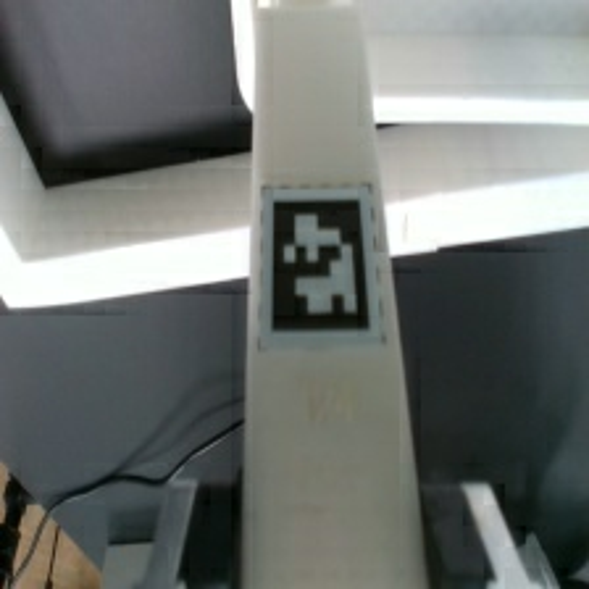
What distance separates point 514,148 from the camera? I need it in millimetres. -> 187 mm.
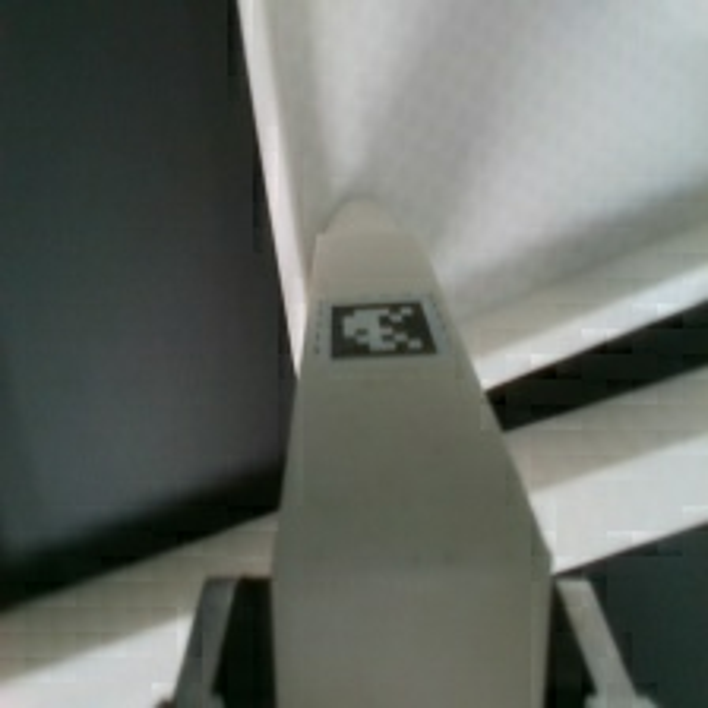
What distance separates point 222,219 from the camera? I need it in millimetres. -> 182 mm.
